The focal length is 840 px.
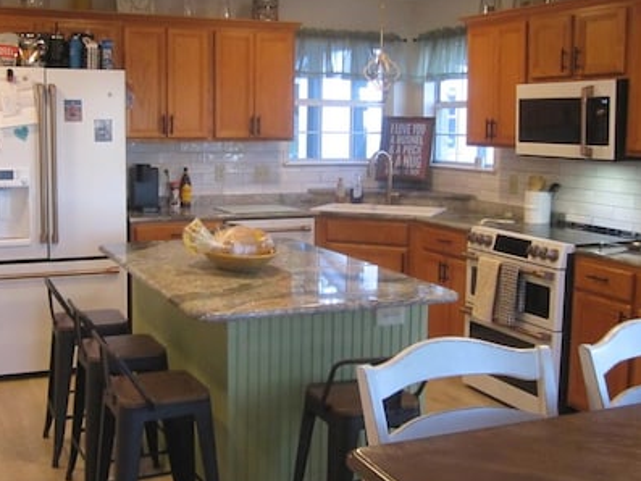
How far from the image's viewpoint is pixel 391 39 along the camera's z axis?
635 cm

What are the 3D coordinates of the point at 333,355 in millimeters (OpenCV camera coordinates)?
(44, 410, 3029)

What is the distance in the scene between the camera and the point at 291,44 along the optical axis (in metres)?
5.61

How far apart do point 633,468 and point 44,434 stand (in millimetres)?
2986

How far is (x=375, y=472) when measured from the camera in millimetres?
1568

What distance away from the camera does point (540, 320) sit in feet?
14.0

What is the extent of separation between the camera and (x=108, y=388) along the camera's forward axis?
108 inches

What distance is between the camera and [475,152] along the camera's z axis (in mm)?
5931

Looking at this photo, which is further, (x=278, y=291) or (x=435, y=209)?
(x=435, y=209)

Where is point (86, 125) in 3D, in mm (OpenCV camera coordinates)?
(-1320, -651, 4683)

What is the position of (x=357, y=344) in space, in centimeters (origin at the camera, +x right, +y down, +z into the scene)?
(13, 37, 307)

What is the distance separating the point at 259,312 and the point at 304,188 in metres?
3.62

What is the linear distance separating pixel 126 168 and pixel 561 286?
269cm

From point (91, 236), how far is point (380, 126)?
8.51 feet

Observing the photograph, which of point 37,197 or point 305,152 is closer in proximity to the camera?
point 37,197

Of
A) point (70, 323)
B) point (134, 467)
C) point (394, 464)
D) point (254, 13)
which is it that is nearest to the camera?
point (394, 464)

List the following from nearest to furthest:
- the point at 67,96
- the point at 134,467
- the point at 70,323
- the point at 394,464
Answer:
the point at 394,464 < the point at 134,467 < the point at 70,323 < the point at 67,96

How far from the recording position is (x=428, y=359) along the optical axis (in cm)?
194

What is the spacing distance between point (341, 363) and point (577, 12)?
112 inches

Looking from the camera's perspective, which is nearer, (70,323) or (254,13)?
(70,323)

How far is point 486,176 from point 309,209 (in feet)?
4.00

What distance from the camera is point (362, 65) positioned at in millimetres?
6290

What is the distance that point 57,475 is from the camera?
138 inches
